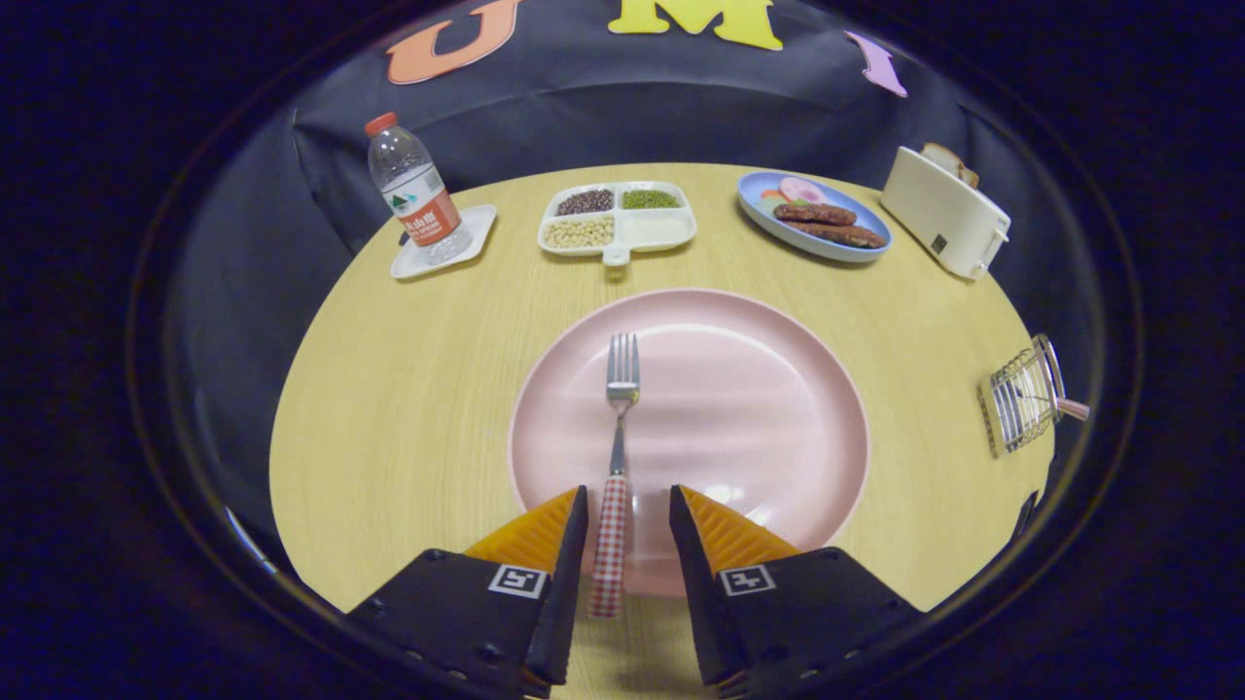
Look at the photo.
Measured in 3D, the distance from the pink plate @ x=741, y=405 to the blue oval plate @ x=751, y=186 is 35.0 cm.
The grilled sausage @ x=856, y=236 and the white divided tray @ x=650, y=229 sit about 22.8 cm from each other.
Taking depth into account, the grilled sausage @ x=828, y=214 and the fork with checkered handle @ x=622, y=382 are 30.8 cm apart.
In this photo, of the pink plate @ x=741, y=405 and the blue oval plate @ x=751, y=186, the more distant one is the blue oval plate.
